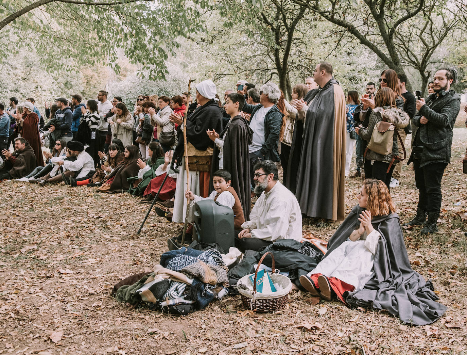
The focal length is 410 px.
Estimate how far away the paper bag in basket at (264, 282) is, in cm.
363.3
